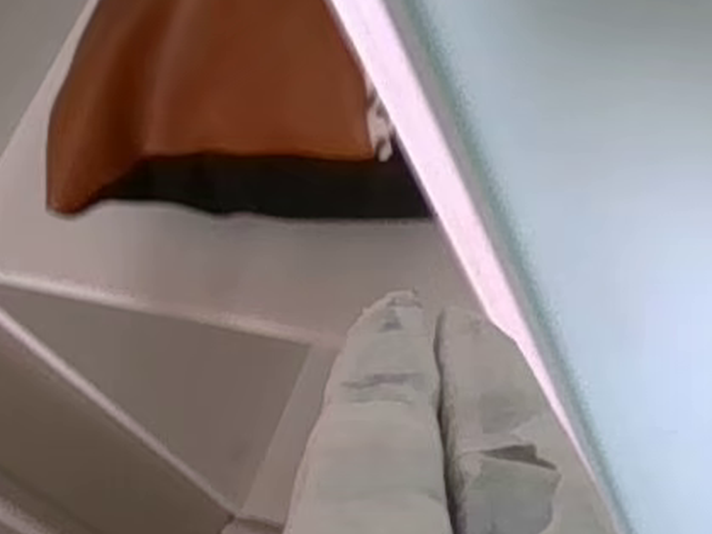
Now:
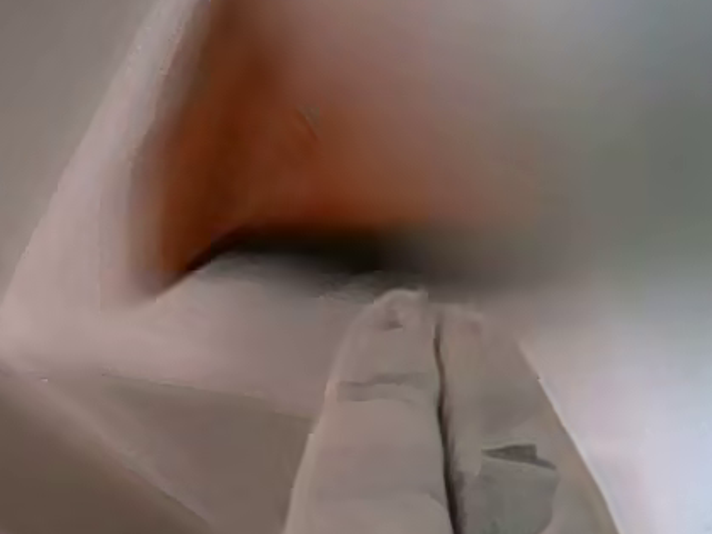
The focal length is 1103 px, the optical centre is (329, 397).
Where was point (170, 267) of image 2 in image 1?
[82, 190]
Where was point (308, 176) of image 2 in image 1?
[197, 118]
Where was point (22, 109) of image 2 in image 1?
out of view
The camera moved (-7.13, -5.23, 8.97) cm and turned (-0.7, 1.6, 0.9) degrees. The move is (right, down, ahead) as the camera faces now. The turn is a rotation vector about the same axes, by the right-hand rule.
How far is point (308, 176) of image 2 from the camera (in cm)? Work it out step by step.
Match in image 1: (197, 118)
Lens distortion: small
Without the rotation = (197, 118) rotated by (0.7, -1.6, -0.9) degrees = (161, 105)
Shift in x = 161 - 308 = -147 px
Pixels from centre = 161 - 329 = -168 px
Depth = (focal length × move right - pixels from centre × move ahead) / shift = (1103 × (-7.13) - (-168) × 8.97) / (-147) = (-7864.39 - (-1506.96)) / (-147) = -6357.43 / (-147) = 43.2 cm
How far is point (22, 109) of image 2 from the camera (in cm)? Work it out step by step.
Match in image 1: out of view, so can't triangulate
Depth by eye ≈ 56.1 cm
